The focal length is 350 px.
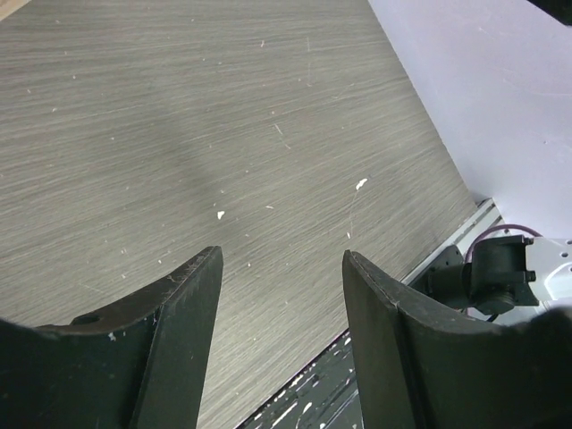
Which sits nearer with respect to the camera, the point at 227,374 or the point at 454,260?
the point at 227,374

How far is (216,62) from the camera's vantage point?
443 millimetres

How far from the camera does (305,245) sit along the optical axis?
17.02 inches

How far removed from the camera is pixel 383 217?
20.75 inches

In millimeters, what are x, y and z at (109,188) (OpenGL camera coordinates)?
(-167, 26, -329)

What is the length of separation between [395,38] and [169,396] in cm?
78.0

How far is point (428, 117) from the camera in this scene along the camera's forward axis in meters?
0.690

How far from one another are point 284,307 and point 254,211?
0.114 meters

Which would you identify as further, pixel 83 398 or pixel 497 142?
pixel 497 142

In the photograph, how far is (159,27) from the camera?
1.354 feet

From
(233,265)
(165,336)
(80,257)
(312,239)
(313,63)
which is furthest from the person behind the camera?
(313,63)

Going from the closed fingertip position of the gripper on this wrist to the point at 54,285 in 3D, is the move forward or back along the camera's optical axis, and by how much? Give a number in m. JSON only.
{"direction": "forward", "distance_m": 0.134}

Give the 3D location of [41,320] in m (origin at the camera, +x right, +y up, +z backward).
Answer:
(-0.192, -0.082, -0.272)

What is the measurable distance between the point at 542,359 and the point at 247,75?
478 millimetres

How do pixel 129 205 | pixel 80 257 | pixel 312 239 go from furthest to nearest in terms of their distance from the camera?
pixel 312 239
pixel 129 205
pixel 80 257

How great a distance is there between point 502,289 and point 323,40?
0.457 meters

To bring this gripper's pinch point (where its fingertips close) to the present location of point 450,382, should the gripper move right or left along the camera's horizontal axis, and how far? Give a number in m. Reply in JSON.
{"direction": "right", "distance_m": 0.029}

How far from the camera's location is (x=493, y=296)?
42.2cm

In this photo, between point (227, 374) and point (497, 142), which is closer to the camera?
point (227, 374)

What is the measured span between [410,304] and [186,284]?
0.061 m

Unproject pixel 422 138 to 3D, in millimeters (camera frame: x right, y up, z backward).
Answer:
(255, 146, -655)

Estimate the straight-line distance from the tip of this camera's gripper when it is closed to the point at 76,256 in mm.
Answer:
232

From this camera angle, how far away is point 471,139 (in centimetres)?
70.8

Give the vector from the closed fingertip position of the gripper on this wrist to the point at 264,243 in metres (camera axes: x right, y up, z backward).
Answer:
(-0.022, -0.014, -0.253)

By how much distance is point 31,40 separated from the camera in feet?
1.083

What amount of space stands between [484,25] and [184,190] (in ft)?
2.008

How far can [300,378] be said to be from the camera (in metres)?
0.376
